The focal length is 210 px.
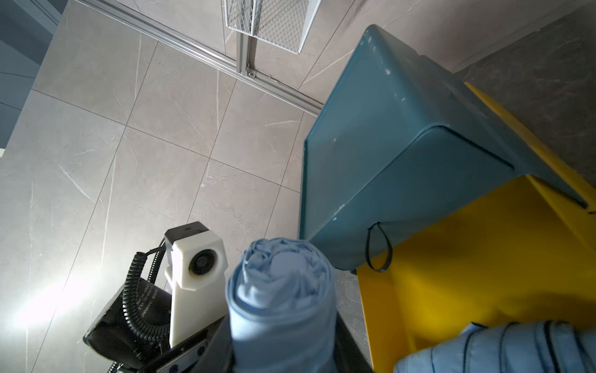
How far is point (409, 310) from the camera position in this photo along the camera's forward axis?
10.40 inches

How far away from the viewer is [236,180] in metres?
0.692

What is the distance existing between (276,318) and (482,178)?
0.159 metres

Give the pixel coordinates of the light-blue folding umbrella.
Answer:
(284, 291)

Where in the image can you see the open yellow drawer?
(467, 258)

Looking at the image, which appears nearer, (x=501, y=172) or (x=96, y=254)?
(x=501, y=172)

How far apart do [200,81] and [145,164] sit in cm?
29.6

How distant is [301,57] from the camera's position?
1.821ft

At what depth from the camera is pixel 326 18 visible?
1.382 ft

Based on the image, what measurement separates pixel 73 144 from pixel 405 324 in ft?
2.815

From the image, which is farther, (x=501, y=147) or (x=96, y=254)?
(x=96, y=254)

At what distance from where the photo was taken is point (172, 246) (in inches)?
5.51

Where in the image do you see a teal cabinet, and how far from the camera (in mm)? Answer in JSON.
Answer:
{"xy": [403, 145], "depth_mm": 130}

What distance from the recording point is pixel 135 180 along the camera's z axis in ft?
2.032

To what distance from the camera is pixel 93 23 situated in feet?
1.979

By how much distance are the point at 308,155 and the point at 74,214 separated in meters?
0.680

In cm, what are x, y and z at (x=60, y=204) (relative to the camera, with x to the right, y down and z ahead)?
(-62.0, 4.5, 57.2)

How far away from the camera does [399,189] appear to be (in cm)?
15.3

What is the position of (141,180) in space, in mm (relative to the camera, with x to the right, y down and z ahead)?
(-434, -18, 623)

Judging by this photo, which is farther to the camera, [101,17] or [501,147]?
[101,17]
